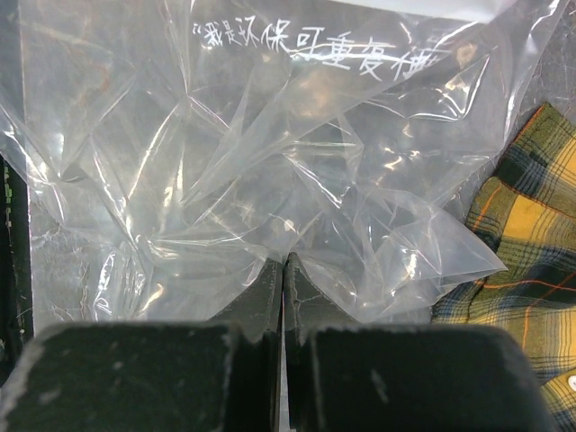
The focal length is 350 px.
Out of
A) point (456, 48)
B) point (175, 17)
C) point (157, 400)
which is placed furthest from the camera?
point (456, 48)

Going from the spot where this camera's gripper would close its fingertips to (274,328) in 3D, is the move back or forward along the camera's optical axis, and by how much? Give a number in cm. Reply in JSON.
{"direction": "back", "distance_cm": 7.5}

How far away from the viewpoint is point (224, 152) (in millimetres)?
204

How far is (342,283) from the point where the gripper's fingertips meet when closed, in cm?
9.6

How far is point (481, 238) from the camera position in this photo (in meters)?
0.231

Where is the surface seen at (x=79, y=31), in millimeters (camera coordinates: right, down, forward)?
(-107, -95, 178)

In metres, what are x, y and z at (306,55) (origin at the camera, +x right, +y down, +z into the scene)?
(0.010, -0.091, 0.197)

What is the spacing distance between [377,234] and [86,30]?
200mm

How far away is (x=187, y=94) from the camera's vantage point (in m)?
0.193

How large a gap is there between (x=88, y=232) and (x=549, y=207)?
292 millimetres

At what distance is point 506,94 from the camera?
8.68 inches

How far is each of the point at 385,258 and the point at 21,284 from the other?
8.95 inches

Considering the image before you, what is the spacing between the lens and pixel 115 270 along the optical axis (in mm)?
213

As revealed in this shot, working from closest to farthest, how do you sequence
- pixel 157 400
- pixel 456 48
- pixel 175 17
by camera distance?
pixel 157 400
pixel 175 17
pixel 456 48

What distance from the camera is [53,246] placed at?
0.204 metres

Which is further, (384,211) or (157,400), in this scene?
(384,211)

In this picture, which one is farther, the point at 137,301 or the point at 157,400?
the point at 137,301

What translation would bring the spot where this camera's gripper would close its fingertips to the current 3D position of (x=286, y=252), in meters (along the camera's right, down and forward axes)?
(0.001, 0.006, 0.074)

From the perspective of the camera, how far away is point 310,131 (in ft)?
0.681

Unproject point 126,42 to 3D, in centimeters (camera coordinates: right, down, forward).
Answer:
(-8.5, -9.2, 18.3)

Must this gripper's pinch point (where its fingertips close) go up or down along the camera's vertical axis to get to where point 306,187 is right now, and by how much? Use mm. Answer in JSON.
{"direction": "up", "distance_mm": 35}

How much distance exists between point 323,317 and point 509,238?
0.193 m

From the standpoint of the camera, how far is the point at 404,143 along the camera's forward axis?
0.713 feet

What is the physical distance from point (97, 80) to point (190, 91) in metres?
0.048

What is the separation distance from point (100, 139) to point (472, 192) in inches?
9.16

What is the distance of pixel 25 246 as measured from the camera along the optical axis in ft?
0.668

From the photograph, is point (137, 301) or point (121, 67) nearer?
point (121, 67)
